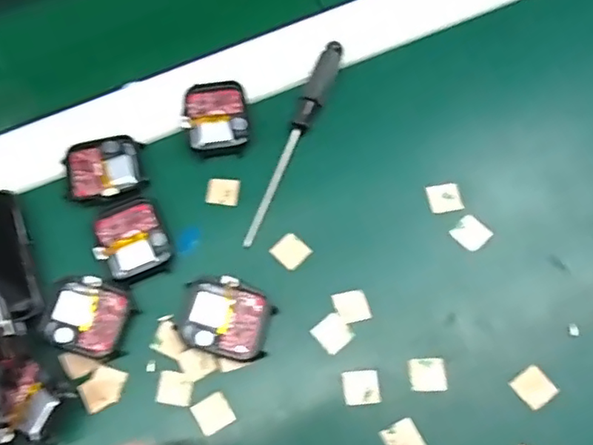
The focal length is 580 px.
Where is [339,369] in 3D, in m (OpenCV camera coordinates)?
(0.021, 0.073, 0.289)

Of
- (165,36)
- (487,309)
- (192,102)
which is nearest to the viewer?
(487,309)

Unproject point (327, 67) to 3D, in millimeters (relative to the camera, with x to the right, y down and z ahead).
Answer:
(18, -91, 341)

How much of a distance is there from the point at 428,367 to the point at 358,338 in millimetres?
35

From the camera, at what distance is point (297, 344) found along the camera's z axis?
0.292 metres

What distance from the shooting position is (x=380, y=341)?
295mm

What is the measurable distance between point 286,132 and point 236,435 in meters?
0.165

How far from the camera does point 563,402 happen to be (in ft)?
0.941

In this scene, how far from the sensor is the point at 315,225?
31.6cm

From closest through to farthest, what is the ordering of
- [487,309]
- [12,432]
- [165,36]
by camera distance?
[12,432] → [487,309] → [165,36]

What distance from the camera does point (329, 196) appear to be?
1.050 feet

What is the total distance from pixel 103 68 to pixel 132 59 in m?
0.047

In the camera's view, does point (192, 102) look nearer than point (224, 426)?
No

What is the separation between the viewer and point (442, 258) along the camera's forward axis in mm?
309

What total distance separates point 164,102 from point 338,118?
0.102m

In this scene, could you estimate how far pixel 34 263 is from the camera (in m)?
0.294

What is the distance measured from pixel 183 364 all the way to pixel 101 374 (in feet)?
0.138

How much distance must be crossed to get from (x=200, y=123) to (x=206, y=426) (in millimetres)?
164

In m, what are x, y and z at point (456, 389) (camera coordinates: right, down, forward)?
(0.076, 0.080, 0.287)

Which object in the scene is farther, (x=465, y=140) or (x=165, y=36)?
(x=165, y=36)

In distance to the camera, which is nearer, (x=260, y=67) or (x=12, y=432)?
(x=12, y=432)

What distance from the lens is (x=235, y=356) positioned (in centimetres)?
28.4

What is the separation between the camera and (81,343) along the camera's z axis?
0.284m
